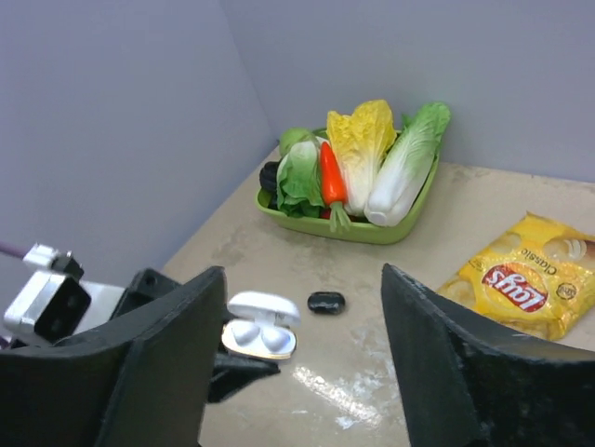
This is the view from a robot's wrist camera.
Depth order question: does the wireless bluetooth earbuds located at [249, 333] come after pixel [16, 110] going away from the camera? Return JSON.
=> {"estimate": false}
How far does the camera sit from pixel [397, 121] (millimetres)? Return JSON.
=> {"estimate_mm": 794}
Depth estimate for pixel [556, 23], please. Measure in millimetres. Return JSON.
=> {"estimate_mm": 518}
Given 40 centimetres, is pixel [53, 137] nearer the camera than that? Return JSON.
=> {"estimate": false}
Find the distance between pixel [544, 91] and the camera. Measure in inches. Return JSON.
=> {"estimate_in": 23.2}
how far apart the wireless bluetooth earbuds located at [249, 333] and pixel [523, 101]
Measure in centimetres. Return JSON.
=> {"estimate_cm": 62.3}
